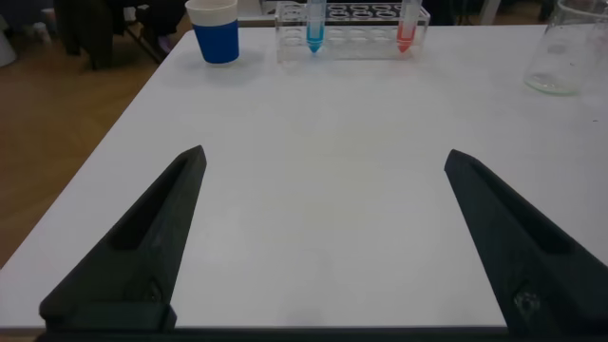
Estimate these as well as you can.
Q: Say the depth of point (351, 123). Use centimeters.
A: 38.0 centimeters
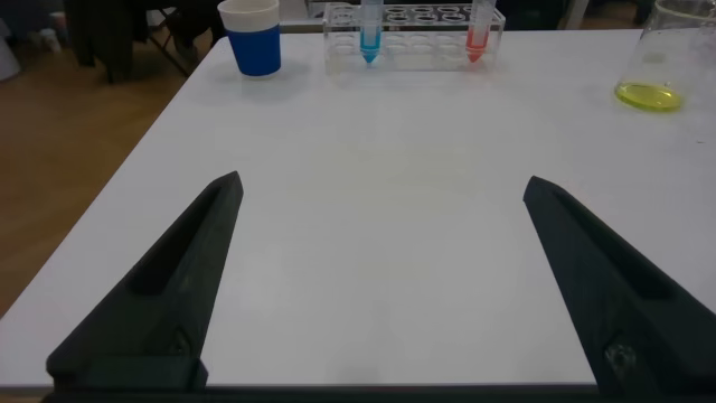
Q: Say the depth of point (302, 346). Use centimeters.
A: 22.4 centimeters
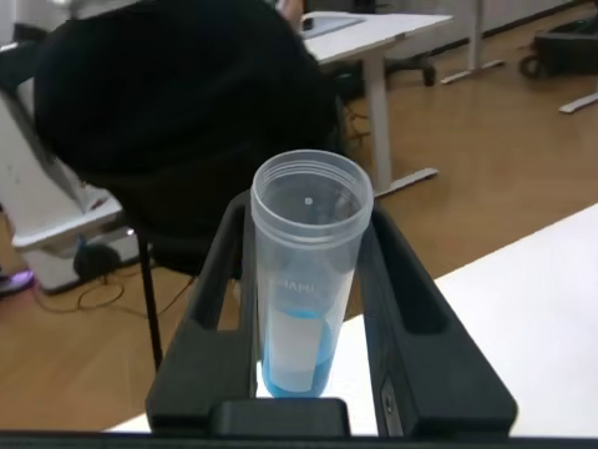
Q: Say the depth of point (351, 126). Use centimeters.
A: 271.6 centimeters
